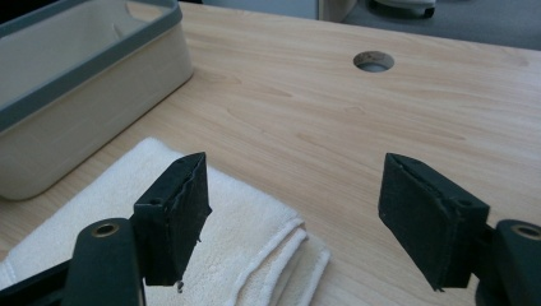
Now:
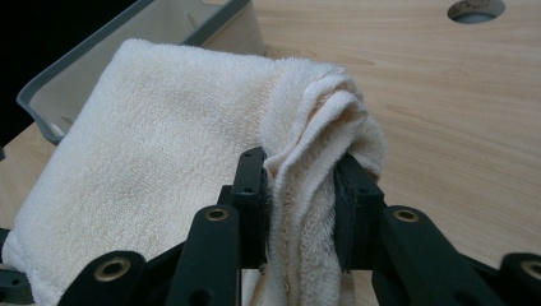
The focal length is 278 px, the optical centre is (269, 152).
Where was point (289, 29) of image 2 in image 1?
[218, 55]
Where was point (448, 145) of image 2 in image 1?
[345, 173]
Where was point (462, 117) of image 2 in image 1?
[358, 149]
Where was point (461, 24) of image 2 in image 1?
[362, 71]
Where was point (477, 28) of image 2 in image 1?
[374, 76]
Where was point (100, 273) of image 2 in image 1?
on the gripper
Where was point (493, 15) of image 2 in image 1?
[386, 67]
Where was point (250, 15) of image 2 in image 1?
[178, 37]
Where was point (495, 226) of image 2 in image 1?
[375, 244]
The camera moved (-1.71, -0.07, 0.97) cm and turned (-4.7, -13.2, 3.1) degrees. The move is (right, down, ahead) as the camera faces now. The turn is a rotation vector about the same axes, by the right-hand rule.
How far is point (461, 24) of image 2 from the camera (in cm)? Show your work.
Same point in image 1: (362, 71)
Lens distortion: small
Without the rotation = (362, 71) rotated by (4.7, 13.2, -3.1) degrees = (439, 27)
Parallax in x = 439 - 461 = -22 px
Pixels from centre = 439 - 269 = 170 px
Depth = (focal length * move right - pixels from centre * move ahead) / parallax = (278 * (-1.71) - 170 * 0.97) / (-22) = (-475.38 - 164.9) / (-22) = -640.28 / (-22) = 29.1 cm
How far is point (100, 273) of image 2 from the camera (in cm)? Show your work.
Same point in image 1: it moves with the camera, so can't triangulate
Depth by eye: about 5.4 cm
